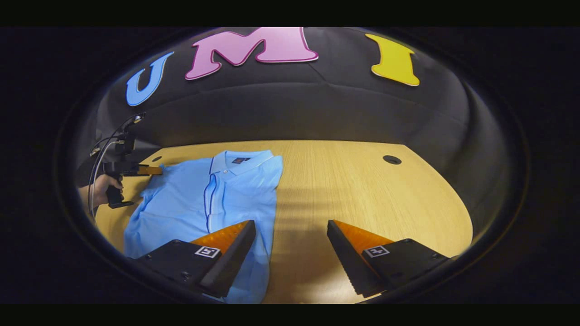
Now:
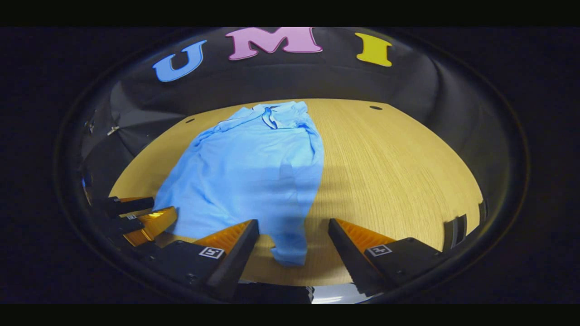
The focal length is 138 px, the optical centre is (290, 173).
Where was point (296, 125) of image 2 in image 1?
hidden
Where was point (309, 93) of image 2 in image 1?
[296, 133]
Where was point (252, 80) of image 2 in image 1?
[217, 112]
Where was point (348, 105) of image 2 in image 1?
[352, 157]
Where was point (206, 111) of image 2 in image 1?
[178, 145]
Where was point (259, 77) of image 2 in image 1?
[226, 107]
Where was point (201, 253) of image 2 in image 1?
on the gripper
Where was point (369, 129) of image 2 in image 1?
hidden
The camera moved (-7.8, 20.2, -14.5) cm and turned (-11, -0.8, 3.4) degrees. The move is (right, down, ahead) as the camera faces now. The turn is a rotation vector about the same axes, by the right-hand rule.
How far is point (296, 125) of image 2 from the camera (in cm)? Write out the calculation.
In image 1: hidden, so can't triangulate
Depth by eye ~ 32.8 cm
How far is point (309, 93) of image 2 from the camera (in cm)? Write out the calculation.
In image 1: (296, 133)
Lens distortion: too large to triangulate
Depth by eye ~ 54.2 cm
